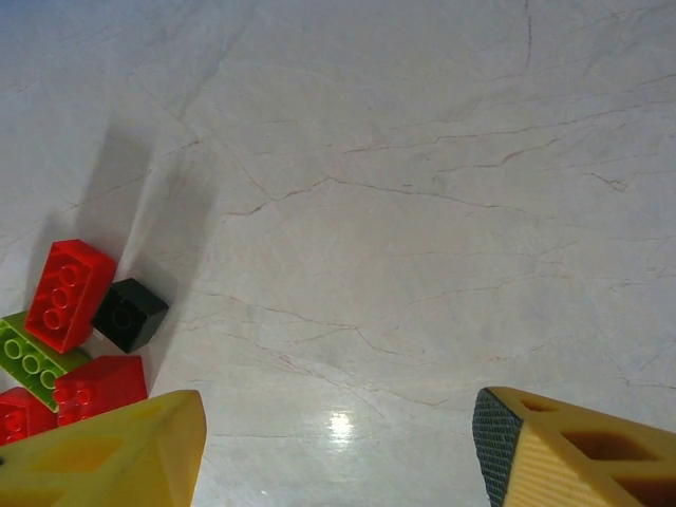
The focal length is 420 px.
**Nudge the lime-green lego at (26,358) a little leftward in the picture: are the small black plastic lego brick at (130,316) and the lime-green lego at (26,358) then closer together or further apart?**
Further apart

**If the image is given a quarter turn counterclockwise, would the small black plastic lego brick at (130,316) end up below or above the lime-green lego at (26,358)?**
Above

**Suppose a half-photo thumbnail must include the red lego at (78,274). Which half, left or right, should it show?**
Left

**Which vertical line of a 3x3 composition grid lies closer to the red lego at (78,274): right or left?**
Left

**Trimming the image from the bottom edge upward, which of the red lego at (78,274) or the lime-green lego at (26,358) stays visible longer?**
The red lego

